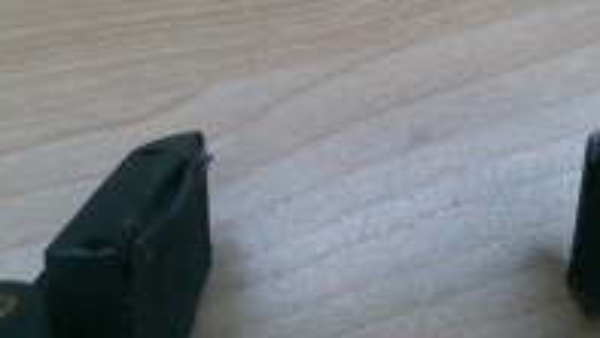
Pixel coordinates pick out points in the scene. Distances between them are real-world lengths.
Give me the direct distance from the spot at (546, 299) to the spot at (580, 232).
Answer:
2.1 cm
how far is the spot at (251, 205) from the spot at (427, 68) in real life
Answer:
4.5 cm
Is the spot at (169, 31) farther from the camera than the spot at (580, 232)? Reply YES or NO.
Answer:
YES
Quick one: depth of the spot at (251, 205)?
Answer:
12.1 cm
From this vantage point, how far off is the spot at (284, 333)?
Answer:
11.2 cm
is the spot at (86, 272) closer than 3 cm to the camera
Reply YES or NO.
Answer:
NO
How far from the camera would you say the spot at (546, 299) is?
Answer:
11.2 cm
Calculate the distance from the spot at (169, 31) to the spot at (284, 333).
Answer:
6.7 cm
